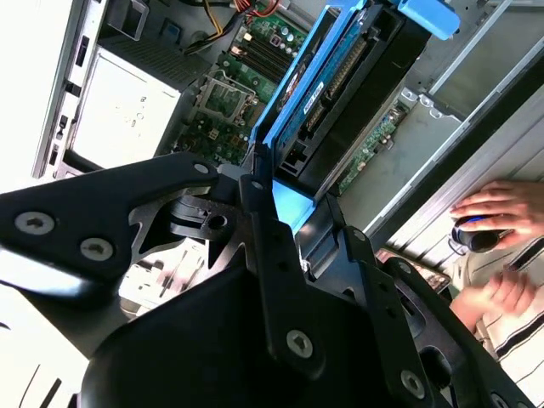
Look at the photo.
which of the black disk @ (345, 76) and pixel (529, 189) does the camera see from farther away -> Looks like pixel (529, 189).
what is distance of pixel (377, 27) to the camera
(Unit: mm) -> It's roughly 119 millimeters from the lens.
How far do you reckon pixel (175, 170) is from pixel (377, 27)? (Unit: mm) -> About 87 millimeters, straight-line.
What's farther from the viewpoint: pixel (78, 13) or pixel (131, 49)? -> That's pixel (131, 49).
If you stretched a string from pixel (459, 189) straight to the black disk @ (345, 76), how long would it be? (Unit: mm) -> Estimated: 472 millimeters.
